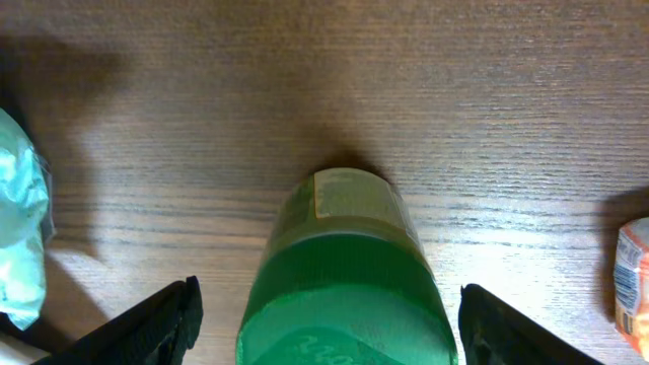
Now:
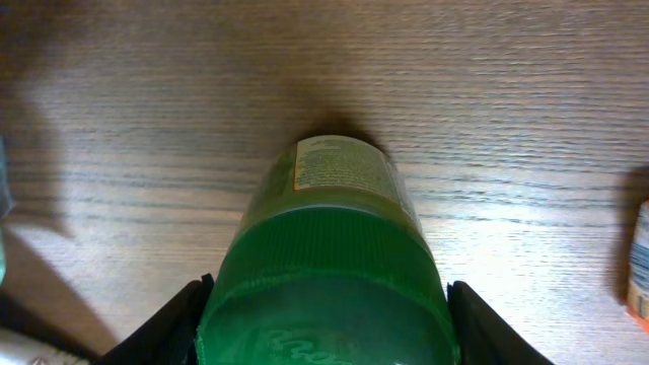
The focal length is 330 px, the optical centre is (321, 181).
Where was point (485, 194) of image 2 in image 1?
[477, 220]
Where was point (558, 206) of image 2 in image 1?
[544, 230]
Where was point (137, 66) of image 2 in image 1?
[172, 113]
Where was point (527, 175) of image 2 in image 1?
[515, 204]
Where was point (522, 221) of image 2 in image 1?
[513, 244]
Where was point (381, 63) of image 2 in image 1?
[382, 109]
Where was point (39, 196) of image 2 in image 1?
[78, 224]
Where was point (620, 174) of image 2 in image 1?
[597, 202]
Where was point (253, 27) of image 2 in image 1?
[272, 81]
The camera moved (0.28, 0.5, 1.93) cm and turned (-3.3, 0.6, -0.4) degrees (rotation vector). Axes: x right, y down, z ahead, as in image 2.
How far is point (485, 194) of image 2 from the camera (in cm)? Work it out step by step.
In image 1: (477, 220)
Lens distortion: small
Corrected for the turn = (477, 220) rotated by (3.3, -0.6, 0.4) degrees = (472, 202)
Disparity in x = 472 - 485 = -13 px
Pixels from centre = 472 - 321 = 151 px
Depth = (focal length · move right - pixels from centre · move ahead) / disparity = (330 · 0.28 - 151 · 1.93) / (-13) = (92.4 - 291.43) / (-13) = -199.03 / (-13) = 15.3 cm
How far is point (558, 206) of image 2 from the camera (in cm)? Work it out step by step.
In image 1: (544, 230)
Lens distortion: small
Corrected for the turn = (544, 230) rotated by (3.3, -0.6, 0.4) degrees = (537, 212)
Disparity in x = 537 - 558 = -21 px
Pixels from centre = 537 - 321 = 216 px
Depth = (focal length · move right - pixels from centre · move ahead) / disparity = (330 · 0.28 - 216 · 1.93) / (-21) = (92.4 - 416.88) / (-21) = -324.48 / (-21) = 15.5 cm
